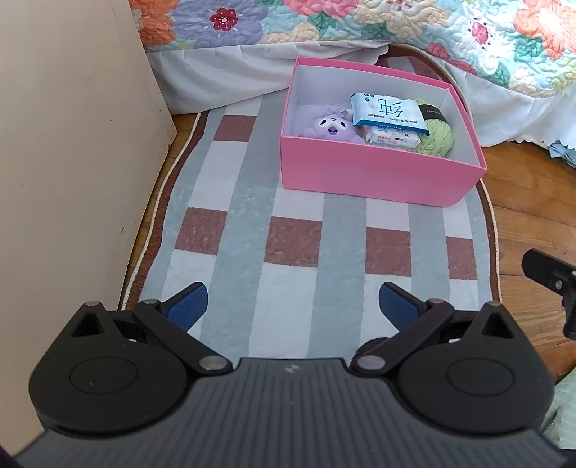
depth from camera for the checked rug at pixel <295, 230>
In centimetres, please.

Around 36.8 centimetres.

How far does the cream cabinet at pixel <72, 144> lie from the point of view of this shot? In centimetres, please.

Around 21.1 centimetres.

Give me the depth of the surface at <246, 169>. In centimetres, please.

Around 41.6 centimetres.

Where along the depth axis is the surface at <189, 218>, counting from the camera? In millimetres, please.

Around 378 millimetres.

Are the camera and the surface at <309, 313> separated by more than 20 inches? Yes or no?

No.

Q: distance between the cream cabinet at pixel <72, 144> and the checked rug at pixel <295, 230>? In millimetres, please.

Around 305 millimetres.

